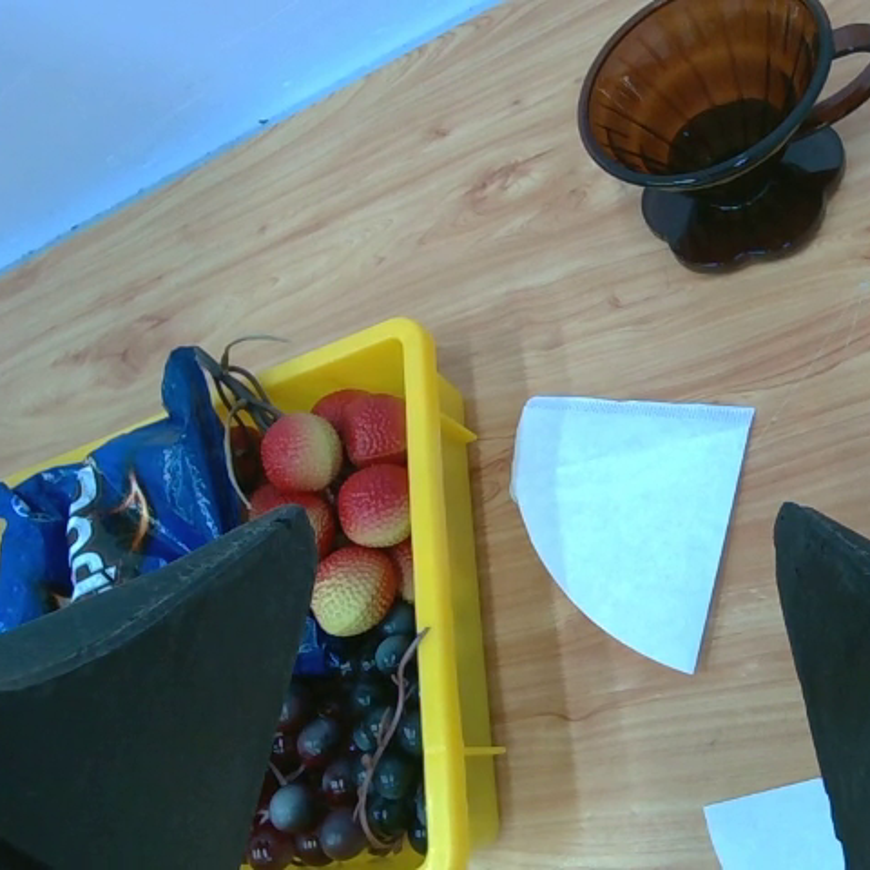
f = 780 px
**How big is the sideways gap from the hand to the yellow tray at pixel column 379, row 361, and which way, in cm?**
7.6 centimetres to the left

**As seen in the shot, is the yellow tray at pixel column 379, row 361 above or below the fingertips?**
above

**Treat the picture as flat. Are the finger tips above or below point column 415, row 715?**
above

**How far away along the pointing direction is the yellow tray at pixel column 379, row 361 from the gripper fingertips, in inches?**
7.5 inches

